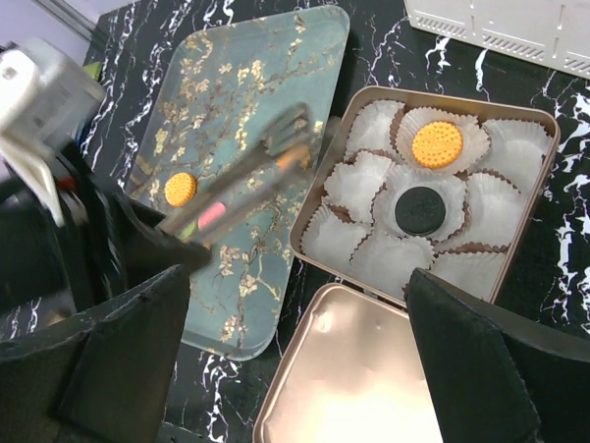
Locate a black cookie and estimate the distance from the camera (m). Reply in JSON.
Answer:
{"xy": [419, 209], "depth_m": 0.356}

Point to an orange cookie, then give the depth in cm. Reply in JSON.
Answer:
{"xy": [438, 143], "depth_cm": 37.1}

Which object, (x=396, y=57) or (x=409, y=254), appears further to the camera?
(x=396, y=57)

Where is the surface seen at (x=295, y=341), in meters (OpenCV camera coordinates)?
(0.000, 0.121, 0.386)

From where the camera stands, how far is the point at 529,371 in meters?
0.07

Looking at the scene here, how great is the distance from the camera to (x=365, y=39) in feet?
1.54

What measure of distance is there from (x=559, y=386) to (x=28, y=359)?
0.289 feet

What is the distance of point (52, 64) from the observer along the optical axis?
0.509ft

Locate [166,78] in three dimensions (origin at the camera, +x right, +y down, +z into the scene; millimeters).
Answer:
(-205, -228, 614)

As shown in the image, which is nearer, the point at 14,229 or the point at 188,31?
the point at 14,229

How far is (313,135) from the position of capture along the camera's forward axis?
1.499 ft

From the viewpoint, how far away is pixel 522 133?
0.32 metres

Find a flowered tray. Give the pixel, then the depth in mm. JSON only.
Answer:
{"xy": [236, 85], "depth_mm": 545}

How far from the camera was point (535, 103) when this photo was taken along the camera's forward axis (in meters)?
0.35

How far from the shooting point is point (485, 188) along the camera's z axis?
0.33 metres

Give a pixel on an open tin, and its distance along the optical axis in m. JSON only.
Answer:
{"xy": [545, 135], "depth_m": 0.306}

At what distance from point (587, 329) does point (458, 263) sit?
0.10 metres

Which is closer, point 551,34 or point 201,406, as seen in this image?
point 551,34

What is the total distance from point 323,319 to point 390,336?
0.07 meters

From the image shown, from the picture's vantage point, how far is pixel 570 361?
0.195 feet

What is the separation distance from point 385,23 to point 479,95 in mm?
160
